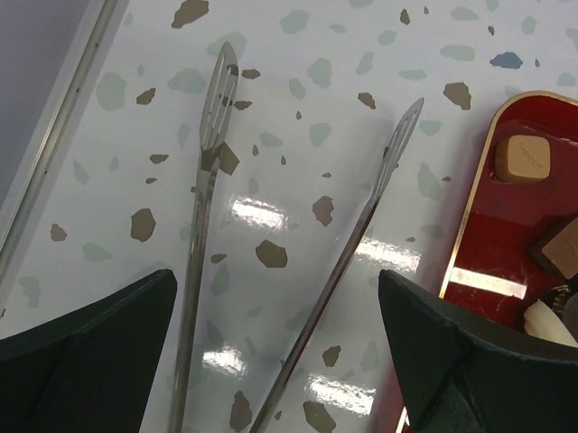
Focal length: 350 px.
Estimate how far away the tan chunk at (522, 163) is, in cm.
19.3
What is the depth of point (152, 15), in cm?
21.5
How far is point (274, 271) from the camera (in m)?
0.20
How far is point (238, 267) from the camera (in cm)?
19.8
